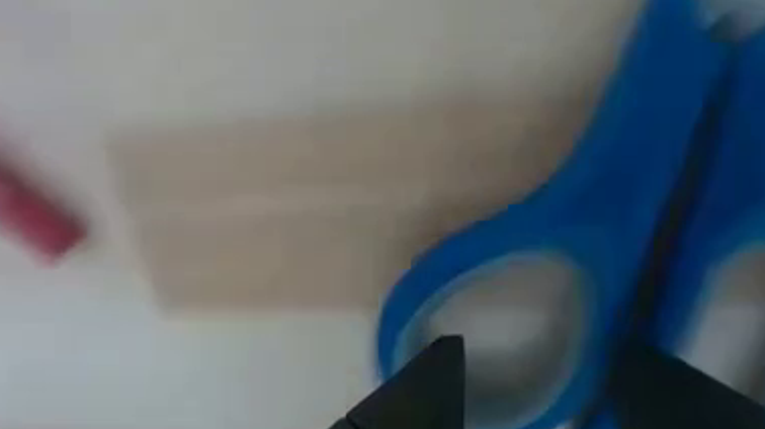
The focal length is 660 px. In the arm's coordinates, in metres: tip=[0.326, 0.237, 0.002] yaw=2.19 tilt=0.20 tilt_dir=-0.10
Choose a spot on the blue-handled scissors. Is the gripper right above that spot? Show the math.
Blue-handled scissors: pixel (640, 286)
Going straight down, the gripper lands at: (543, 321)
Offset right in the picture: about 0.016 m
Offset up in the picture: about 0.012 m
Picture right, in the arm's axes = (cos(yaw), sin(yaw)) = (cos(2.19), sin(2.19)) = (-0.580, 0.814)
Picture up, in the arm's axes = (-sin(yaw), cos(yaw)) = (-0.814, -0.580)
Move = offset right * picture right + offset up * picture up = 0.016 * (-0.580, 0.814) + 0.012 * (-0.814, -0.580) = (-0.019, 0.006) m
Goal = tip + move = (0.326, 0.237) + (-0.019, 0.006) = (0.307, 0.243) m
Distance to move = sqrt((-0.019)^2 + 0.006^2) = 0.01992 m
Lined up (within 0.02 m)? 0.01992 < 0.02, so yes
